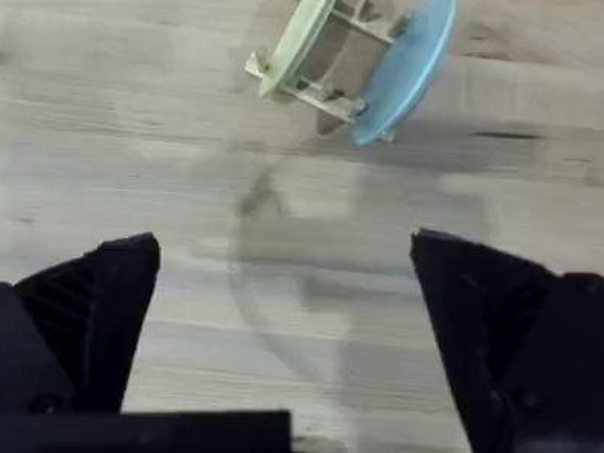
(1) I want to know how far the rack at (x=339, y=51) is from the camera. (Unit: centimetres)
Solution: 43.3 cm
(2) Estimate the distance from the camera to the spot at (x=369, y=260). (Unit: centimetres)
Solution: 45.3 cm
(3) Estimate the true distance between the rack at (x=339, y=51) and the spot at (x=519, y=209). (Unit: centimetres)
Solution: 19.1 cm
